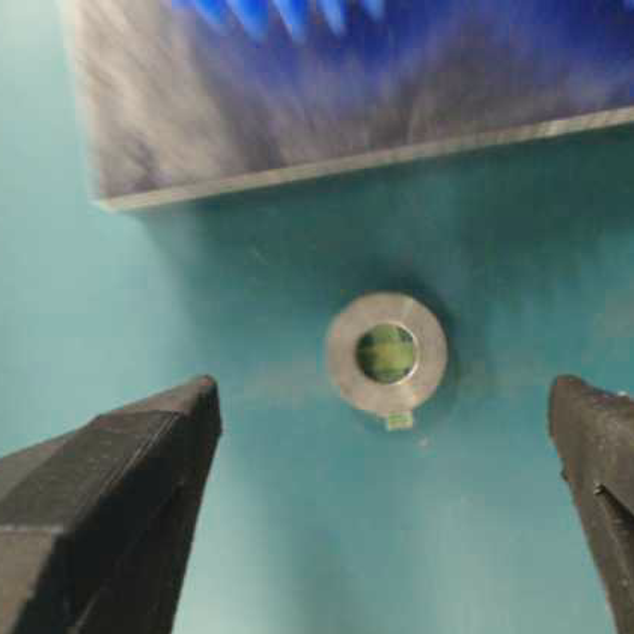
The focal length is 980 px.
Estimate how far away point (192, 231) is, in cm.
19.3
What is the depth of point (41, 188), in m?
0.195
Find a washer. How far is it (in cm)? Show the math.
Location: (386, 350)
Endpoints: (342, 397), (428, 312)
Apparent size = √((428 − 342)² + (397 − 312)²) = 121 px
Actual size ≈ 2.3 cm
Distance from the camera = focal length × actual size ÷ apparent size = 980 × 2.3 ÷ 121 = 18.6 cm
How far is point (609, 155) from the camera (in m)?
0.187
